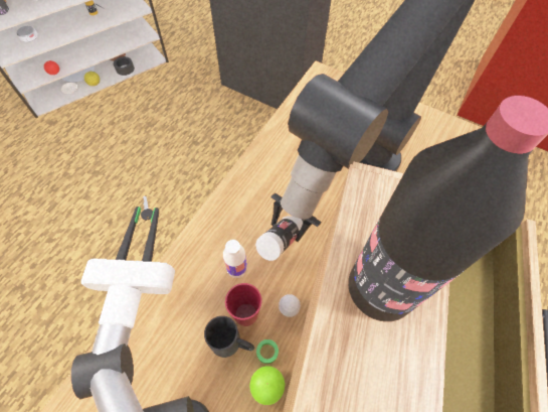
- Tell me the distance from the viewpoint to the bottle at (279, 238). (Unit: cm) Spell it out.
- sixty-seven centimetres
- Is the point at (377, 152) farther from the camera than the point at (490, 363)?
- yes
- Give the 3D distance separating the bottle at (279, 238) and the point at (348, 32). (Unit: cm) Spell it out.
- two hundred twenty-five centimetres
